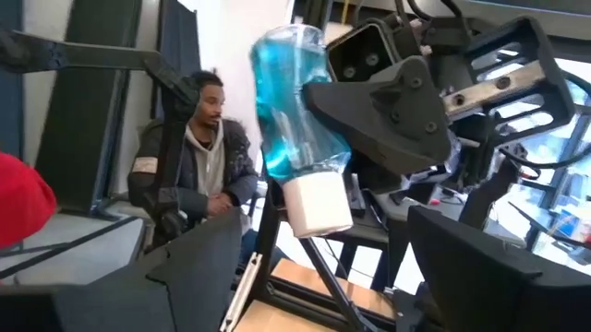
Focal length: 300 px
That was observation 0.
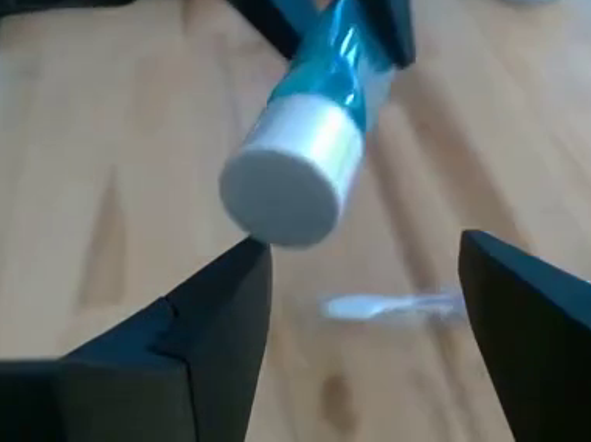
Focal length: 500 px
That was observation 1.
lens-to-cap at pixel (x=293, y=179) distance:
8.4 centimeters
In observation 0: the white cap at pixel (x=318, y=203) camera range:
10.0 centimeters
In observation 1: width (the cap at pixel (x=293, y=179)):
2.1 centimeters
